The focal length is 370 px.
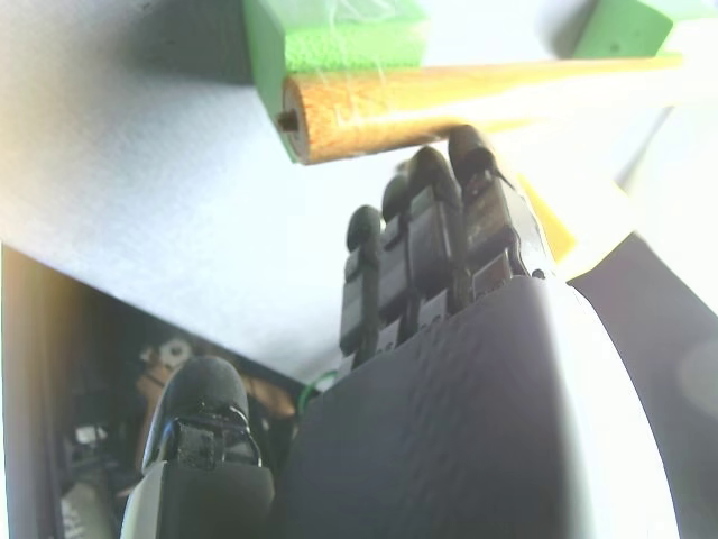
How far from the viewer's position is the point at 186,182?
0.22 m

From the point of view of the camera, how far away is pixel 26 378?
34.9 centimetres

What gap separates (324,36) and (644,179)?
1.788 feet

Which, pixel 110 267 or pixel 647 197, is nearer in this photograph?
pixel 110 267

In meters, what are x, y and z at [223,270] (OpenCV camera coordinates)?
(-0.128, -0.013, 0.295)

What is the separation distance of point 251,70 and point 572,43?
0.768ft

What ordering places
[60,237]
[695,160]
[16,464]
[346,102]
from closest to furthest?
[346,102] → [60,237] → [16,464] → [695,160]

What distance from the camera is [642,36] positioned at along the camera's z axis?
236 millimetres

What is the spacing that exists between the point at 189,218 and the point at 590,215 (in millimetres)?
345

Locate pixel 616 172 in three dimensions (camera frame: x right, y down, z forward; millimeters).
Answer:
(317, -156, 502)

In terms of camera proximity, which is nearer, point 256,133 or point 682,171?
point 256,133

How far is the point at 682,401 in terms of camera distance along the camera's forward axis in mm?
506

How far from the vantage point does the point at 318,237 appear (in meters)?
0.32

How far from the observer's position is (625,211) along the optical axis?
1.214 ft

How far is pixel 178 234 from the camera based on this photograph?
24.8 cm

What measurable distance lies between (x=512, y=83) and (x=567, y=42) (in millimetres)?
167

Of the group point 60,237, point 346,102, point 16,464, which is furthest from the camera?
point 16,464

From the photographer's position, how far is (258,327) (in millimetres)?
381

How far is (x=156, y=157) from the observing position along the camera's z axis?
0.20 meters

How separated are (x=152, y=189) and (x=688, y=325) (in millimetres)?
636

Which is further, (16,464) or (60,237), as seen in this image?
(16,464)

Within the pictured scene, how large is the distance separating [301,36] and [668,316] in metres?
0.60

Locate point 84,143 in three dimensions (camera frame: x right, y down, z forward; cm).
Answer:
(-14.8, -7.1, 18.0)
